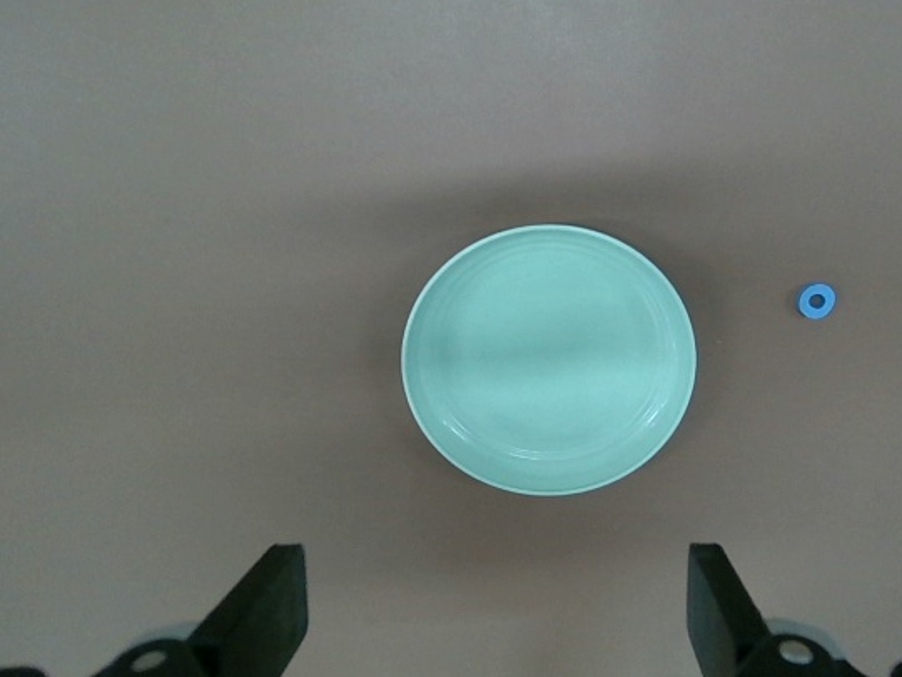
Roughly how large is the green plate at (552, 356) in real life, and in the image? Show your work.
True span: about 19.5 cm
Edge pixels: (403, 360), (695, 360)
Apparent span = 695 - 403 = 292 px
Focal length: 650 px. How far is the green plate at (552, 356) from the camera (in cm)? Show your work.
Distance = focal length * true span / apparent span = 650 * 19.5 / 292 = 43.4 cm
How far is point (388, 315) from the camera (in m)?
0.449
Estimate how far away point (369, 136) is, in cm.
41.1
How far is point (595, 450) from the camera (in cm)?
47.1
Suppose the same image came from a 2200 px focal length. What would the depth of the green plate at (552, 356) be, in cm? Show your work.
Distance = focal length * true span / apparent span = 2200 * 19.5 / 292 = 146.9 cm
